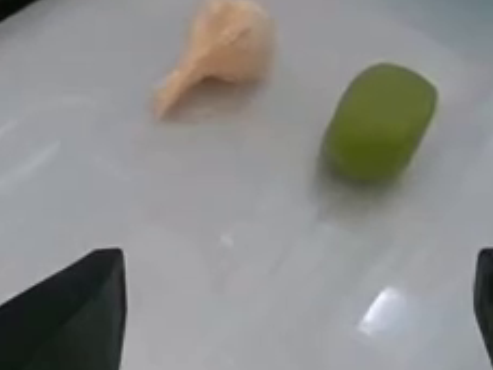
<question>Let's figure out how wide the lime is. Answer in cm. Format: JSON</question>
<answer>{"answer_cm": 3.7}</answer>
<question>Length of the lime (longest side) in cm? Format: JSON</question>
<answer>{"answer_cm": 5.7}</answer>
<question>distance camera the garlic bulb
Answer in cm. Format: JSON</question>
<answer>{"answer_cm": 32.3}</answer>
